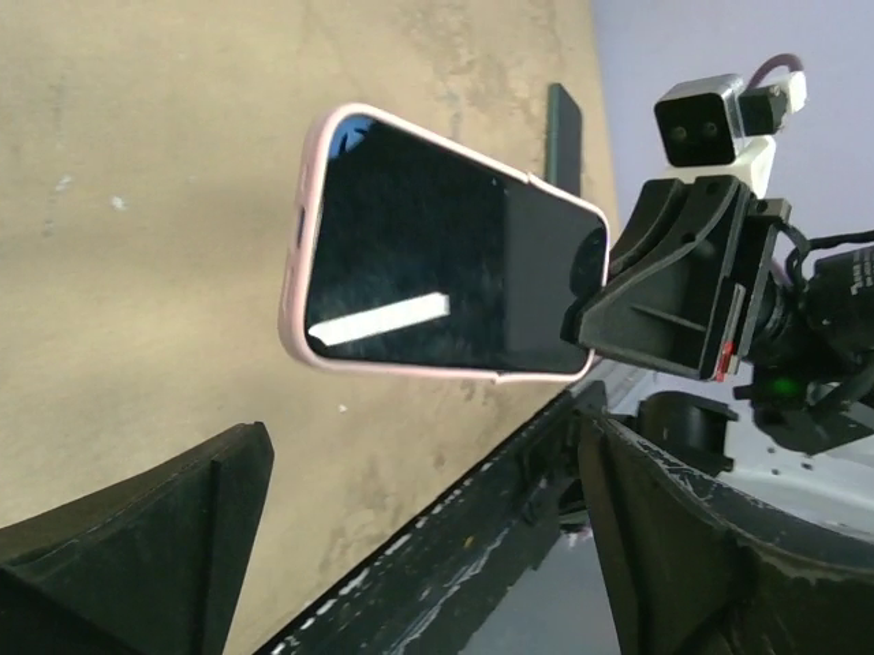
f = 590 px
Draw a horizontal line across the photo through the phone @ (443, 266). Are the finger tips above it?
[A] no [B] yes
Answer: A
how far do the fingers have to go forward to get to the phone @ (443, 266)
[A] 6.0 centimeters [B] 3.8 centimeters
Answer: A
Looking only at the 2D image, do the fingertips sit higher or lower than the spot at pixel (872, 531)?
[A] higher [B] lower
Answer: A
